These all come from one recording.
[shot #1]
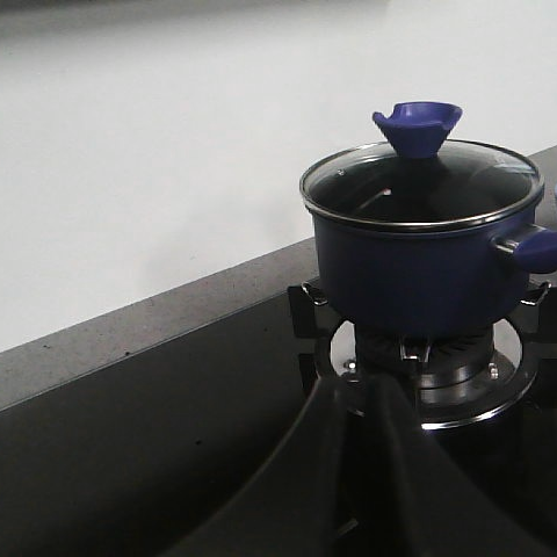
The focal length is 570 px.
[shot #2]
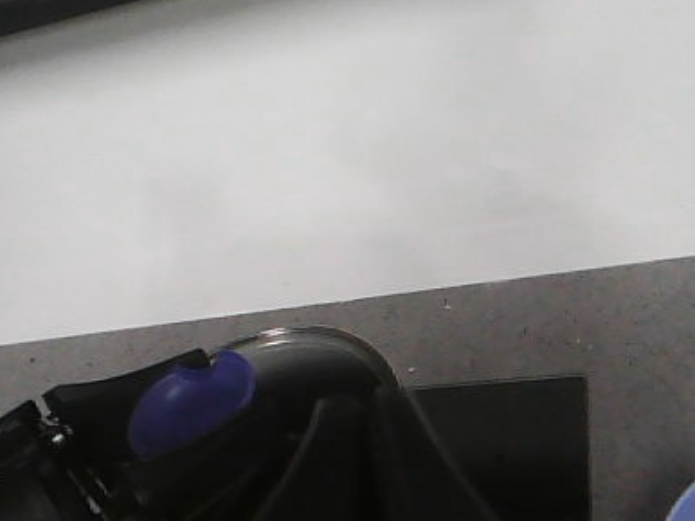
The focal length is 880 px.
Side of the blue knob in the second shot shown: left.
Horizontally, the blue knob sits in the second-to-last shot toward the right.
